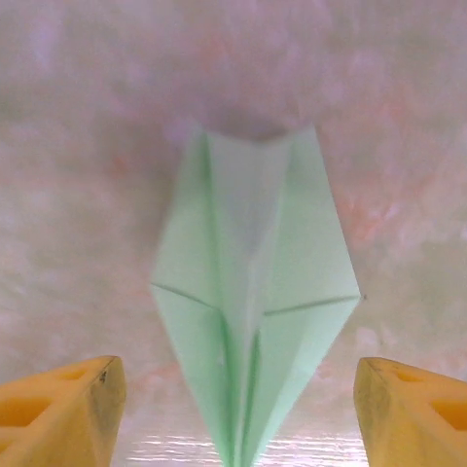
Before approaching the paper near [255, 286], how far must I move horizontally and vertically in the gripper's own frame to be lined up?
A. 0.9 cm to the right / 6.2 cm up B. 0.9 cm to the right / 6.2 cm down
B. 0.9 cm to the right / 6.2 cm down
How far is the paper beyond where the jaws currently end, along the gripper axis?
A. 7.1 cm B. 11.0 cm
B. 11.0 cm
